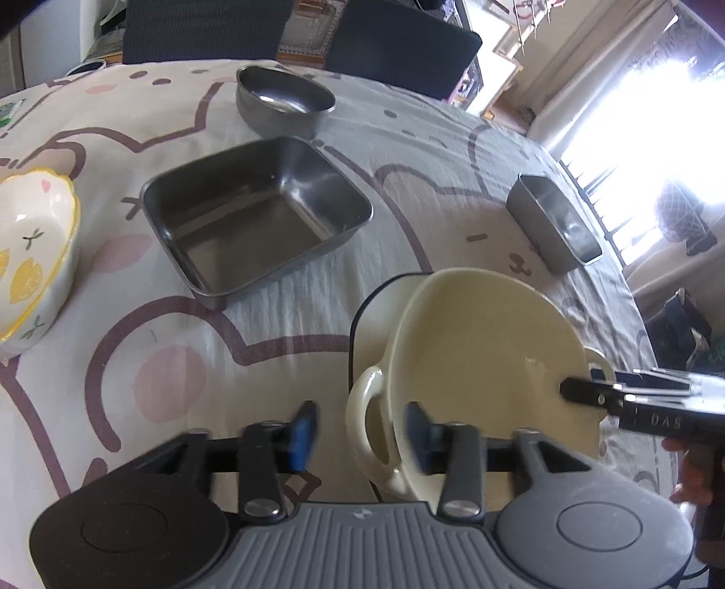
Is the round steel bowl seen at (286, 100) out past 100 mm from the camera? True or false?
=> true
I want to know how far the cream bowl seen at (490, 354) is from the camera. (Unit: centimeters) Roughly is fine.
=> 21 cm, roughly.
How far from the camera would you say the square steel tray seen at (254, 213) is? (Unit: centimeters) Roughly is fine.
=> Its depth is about 24 cm.
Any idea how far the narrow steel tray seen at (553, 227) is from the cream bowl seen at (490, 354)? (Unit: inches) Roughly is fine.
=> 9 in
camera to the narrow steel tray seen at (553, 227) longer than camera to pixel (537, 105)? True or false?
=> false
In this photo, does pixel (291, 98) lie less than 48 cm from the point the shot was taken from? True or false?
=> true
